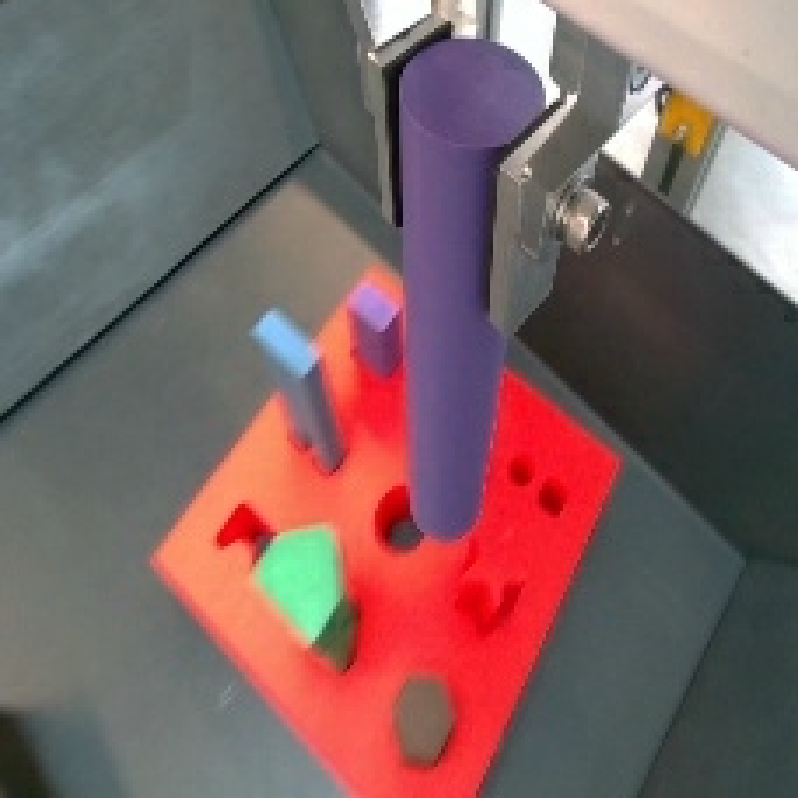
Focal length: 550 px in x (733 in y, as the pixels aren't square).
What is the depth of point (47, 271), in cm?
46.2
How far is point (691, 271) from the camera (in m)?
0.36
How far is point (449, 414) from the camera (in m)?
0.18
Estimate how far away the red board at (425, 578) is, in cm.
34.5
